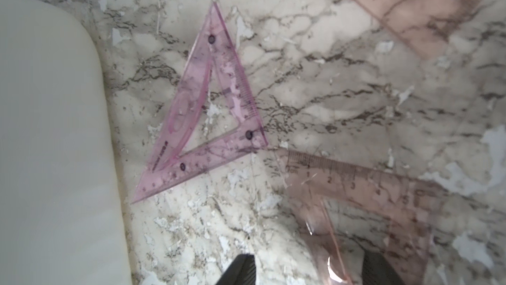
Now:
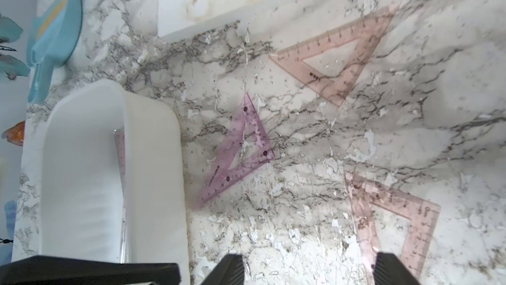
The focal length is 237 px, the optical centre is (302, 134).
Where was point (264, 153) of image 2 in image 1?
[247, 135]
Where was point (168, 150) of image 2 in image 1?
[72, 105]
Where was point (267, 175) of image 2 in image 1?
[251, 176]
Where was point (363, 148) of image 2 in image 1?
[471, 165]
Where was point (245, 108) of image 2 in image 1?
[212, 37]
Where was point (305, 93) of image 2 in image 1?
[343, 16]
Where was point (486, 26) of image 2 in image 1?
out of view
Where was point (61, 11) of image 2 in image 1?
out of view
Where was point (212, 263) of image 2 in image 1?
out of view
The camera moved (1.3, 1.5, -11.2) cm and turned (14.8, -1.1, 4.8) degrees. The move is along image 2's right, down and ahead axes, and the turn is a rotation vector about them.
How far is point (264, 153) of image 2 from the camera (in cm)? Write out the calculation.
In image 1: (247, 135)
Lens distortion: small
Without the rotation = (247, 135) rotated by (-14.8, 1.1, -4.8) degrees = (253, 202)
Parallax in y = 202 - 153 = 49 px
Pixels from centre = 202 - 134 = 68 px
Depth = (focal length * move down - pixels from centre * move ahead) / parallax = (237 * 1.5 - 68 * (-11.2)) / 49 = (355.5 - (-761.6)) / 49 = 1117.1 / 49 = 22.8 cm
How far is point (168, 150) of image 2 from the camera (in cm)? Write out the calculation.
In image 1: (72, 105)
Lens distortion: small
Without the rotation = (72, 105) rotated by (-14.8, 1.1, -4.8) degrees = (79, 186)
Parallax in x = 79 - 168 = -89 px
Pixels from centre = 79 - 302 = -223 px
Depth = (focal length * move right - pixels from centre * move ahead) / parallax = (237 * 1.3 - (-223) * (-11.2)) / (-89) = (308.1 - 2497.6) / (-89) = -2189.5 / (-89) = 24.6 cm
